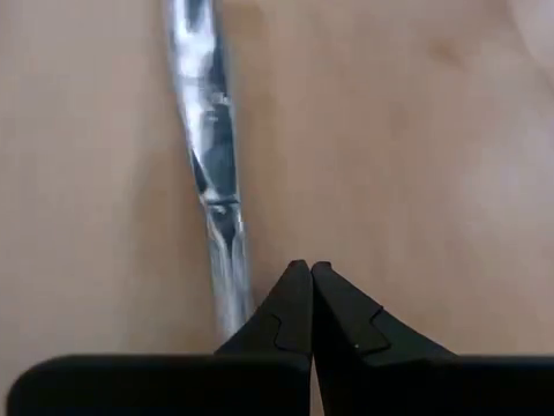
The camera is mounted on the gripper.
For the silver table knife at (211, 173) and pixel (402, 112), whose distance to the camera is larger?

pixel (402, 112)

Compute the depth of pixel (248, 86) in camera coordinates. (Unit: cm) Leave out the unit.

14.8

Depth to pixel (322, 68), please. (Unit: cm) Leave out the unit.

16.0

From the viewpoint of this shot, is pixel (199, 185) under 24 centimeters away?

yep

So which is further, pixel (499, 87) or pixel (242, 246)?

pixel (499, 87)

